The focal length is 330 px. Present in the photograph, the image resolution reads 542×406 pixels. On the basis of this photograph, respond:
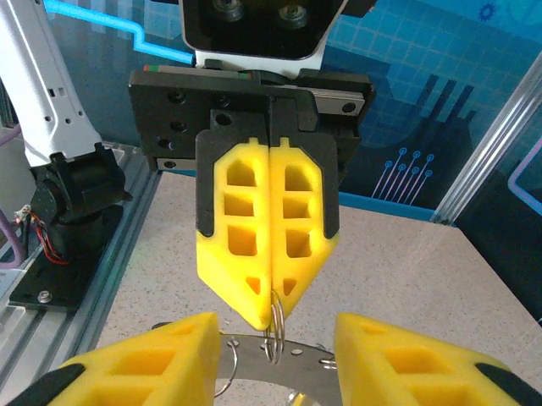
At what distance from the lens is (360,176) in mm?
800

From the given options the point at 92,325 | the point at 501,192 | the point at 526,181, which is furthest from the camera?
the point at 501,192

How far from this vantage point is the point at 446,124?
0.738 metres

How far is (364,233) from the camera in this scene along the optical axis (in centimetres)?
67.7

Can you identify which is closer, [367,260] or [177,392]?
[177,392]

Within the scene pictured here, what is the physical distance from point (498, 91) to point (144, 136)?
805 millimetres

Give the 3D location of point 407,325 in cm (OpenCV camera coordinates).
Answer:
(20.5, 18.0, 49.9)

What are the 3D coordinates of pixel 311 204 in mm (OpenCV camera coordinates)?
(14, -1, 119)

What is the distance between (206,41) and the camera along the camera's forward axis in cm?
11.4

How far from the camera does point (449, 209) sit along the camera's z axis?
33.49 inches

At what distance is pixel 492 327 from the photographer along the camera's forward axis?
0.546 meters

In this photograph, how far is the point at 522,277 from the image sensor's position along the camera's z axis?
2.148 ft

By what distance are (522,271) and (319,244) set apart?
73.8 cm

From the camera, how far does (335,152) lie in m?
0.126

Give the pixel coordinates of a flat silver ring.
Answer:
[305,364]

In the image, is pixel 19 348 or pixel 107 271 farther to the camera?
pixel 107 271

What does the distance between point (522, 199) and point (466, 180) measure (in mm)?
135

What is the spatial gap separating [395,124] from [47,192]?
65.8 centimetres
